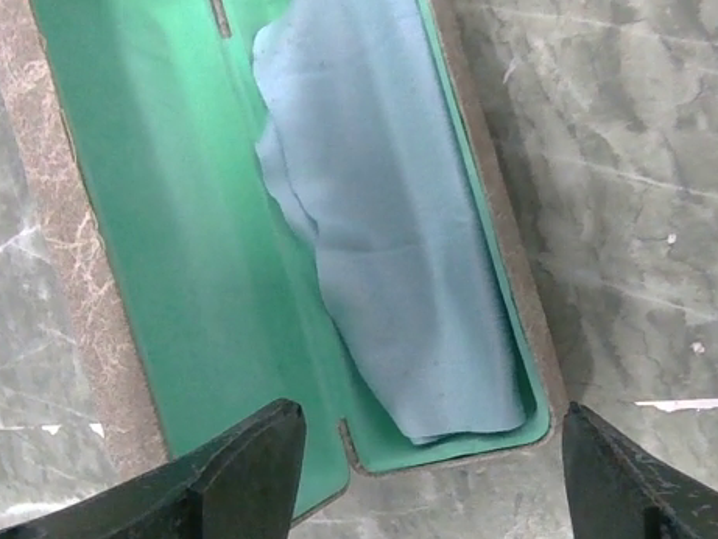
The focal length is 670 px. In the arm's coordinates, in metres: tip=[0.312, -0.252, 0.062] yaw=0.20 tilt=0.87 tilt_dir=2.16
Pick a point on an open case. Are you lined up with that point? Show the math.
Open case: pixel (173, 221)
Going straight down, the gripper lands at: (492, 387)
Gap right in the picture ≈ -0.060 m
Gap up in the picture ≈ 0.043 m
Picture right, in the arm's axes = (cos(yaw), sin(yaw)) = (cos(0.20), sin(0.20)) = (0.980, 0.199)
Picture up, in the arm's axes = (-sin(yaw), cos(yaw)) = (-0.199, 0.980)
Move = gap right · picture right + gap up · picture up = -0.060 · (0.980, 0.199) + 0.043 · (-0.199, 0.980) = (-0.067, 0.030) m
New position = tip + move = (0.312, -0.252) + (-0.067, 0.030) = (0.245, -0.222) m
Distance to move = √((-0.067)² + 0.030²) = 0.073 m
Lined up (within 0.02 m)? 0.073 ≥ 0.02, so no
